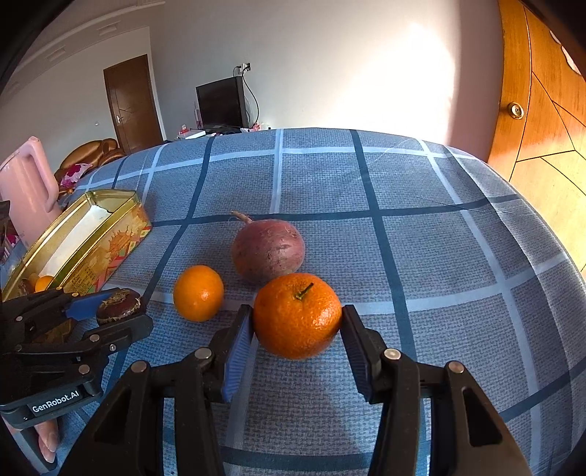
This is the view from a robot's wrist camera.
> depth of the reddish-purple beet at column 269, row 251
0.144 metres.
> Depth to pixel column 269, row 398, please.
Approximately 0.109 metres.
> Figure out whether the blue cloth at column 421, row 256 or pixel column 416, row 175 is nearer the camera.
The closer one is the blue cloth at column 421, row 256.
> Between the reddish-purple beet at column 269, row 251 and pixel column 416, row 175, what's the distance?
That's roughly 0.208 metres.
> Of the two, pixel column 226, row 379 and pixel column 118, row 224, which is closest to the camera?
Pixel column 226, row 379 is nearer the lens.
